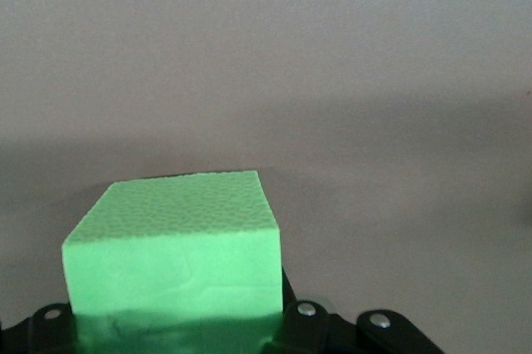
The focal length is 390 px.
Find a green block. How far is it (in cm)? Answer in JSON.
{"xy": [170, 252], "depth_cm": 10.6}
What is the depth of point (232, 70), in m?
0.166
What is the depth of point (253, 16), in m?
0.162
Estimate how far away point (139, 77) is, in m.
0.165
